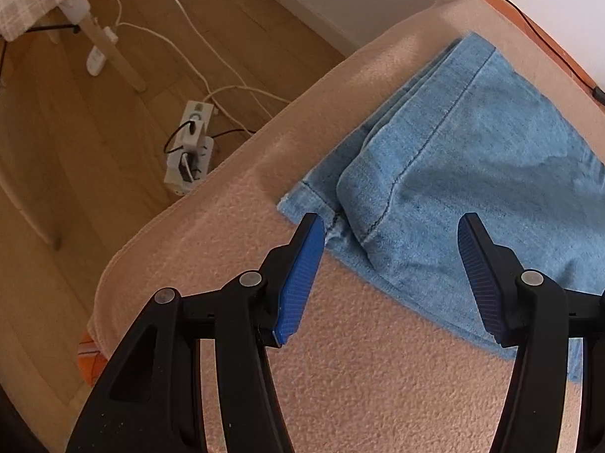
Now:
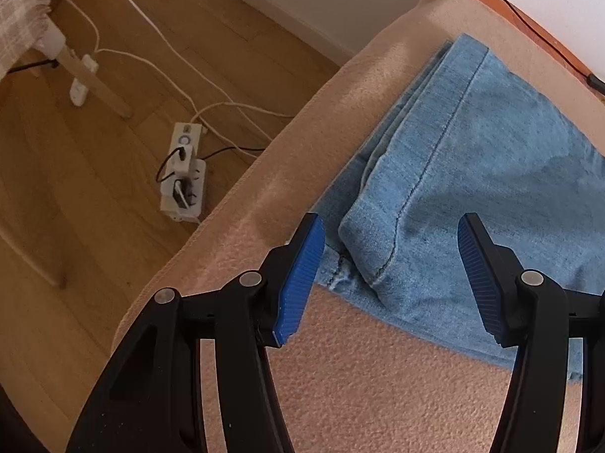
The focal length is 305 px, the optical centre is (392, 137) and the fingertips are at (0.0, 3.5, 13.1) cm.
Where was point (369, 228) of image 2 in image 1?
[365, 184]
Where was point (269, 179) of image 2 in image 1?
[277, 138]
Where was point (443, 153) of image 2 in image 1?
[443, 134]
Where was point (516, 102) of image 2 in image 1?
[518, 99]
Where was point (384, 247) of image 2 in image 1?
[377, 204]
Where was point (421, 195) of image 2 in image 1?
[418, 168]
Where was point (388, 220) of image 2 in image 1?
[384, 181]
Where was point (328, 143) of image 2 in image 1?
[336, 114]
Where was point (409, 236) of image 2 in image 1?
[403, 201]
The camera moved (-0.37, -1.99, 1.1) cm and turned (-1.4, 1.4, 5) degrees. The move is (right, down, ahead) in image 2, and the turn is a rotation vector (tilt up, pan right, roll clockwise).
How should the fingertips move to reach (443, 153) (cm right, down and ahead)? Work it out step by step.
Match in image 1: (443, 134)
Lens distortion: small
With the camera's turn undone = (443, 134) rotated by (1.4, -1.4, -5) degrees = (435, 122)
Shift in y = 122 - 153 = -31 px
Pixels from centre = 122 - 137 = -15 px
Depth = (focal length * move down - pixels from centre * move ahead) / shift = (305 * (-1.99) - (-15) * 1.1) / (-31) = (-606.95 - (-16.5)) / (-31) = -590.45 / (-31) = 19.0 cm
Right of the camera = (x - centre x) * depth / focal length = (443 - 392) * 19.0 / 305 = 3.2 cm
Down from the camera = (y - centre y) * depth / focal length = (153 - 137) * 19.0 / 305 = 1.0 cm
From the fingertips = (right, down, depth) - fingertips = (3.2, 1.0, 19.0) - (0.0, 3.5, 13.1) = (3.2, -2.5, 5.9) cm
Is that point where the fingertips would close? no
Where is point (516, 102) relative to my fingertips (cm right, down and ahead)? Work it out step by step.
Match in image 1: (518, 99)
Lens distortion: small
With the camera's turn undone = (518, 99) rotated by (1.4, -1.4, -5) degrees = (506, 81)
Shift in y = 81 - 102 = -21 px
Pixels from centre = 81 - 137 = -56 px
Depth = (focal length * move down - pixels from centre * move ahead) / shift = (305 * (-1.99) - (-56) * 1.1) / (-21) = (-606.95 - (-61.6)) / (-21) = -545.35 / (-21) = 26.0 cm
Right of the camera: about 11.3 cm
Down from the camera: about -3.2 cm
From the fingertips = (right, down, depth) - fingertips = (11.3, -3.2, 26.0) - (0.0, 3.5, 13.1) = (11.3, -6.7, 12.9) cm
Is that point where the fingertips would close? no
